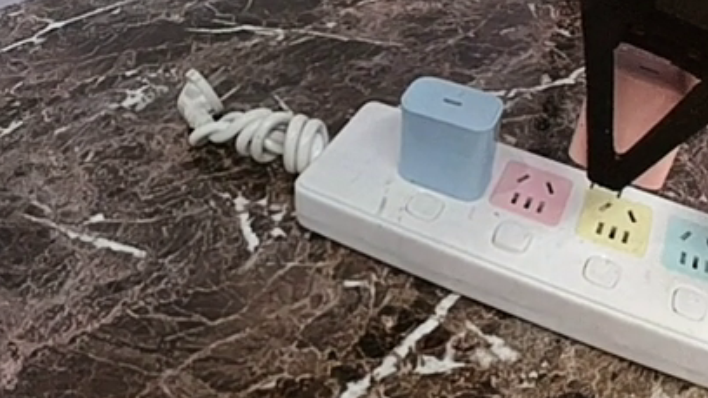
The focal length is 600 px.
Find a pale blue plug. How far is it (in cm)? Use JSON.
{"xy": [449, 120], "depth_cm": 24.0}
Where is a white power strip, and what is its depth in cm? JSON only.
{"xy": [512, 251], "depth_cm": 23.2}
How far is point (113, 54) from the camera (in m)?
0.451
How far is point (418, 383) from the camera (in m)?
0.222
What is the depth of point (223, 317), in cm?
25.6
